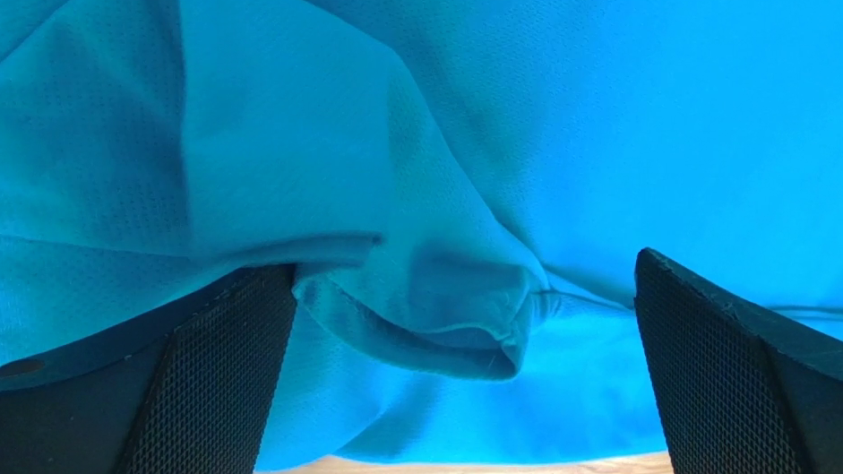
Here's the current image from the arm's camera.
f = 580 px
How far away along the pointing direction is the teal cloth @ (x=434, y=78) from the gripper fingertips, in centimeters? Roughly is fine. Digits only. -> 4
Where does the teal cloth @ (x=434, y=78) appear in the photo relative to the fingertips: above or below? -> above
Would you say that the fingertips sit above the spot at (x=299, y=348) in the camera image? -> yes
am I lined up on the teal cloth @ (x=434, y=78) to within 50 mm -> yes
